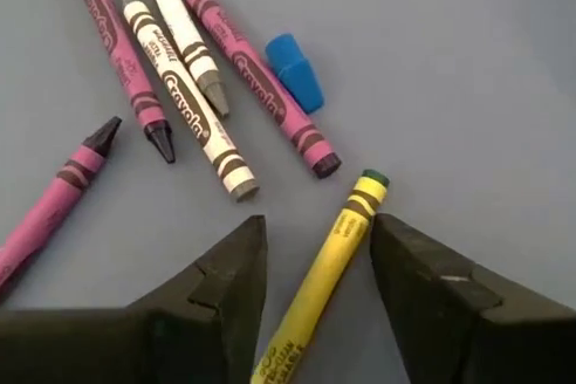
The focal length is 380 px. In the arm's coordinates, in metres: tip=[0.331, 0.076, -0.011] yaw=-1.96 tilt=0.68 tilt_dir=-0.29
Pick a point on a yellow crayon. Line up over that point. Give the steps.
Yellow crayon: at (324, 269)
Spot straight below the gripper: (323, 236)
Gap right in the image ~ 0.001 m
Gap up in the image ~ -0.009 m
Image right, in the arm's axes = (cos(yaw), sin(yaw)) = (cos(-1.96), sin(-1.96)) = (-0.379, -0.925)
Image up, in the arm's axes = (-sin(yaw), cos(yaw)) = (0.925, -0.379)
Move = gap right * image right + gap up * image up = 0.001 * (-0.379, -0.925) + (-0.009) * (0.925, -0.379) = (-0.009, 0.002) m
New position = tip + move = (0.331, 0.076) + (-0.009, 0.002) = (0.322, 0.078) m
Distance to move = sqrt((-0.009)**2 + 0.002**2) = 0.009 m
Lined up before moving (within 0.02 m)? 0.009 < 0.02, so yes
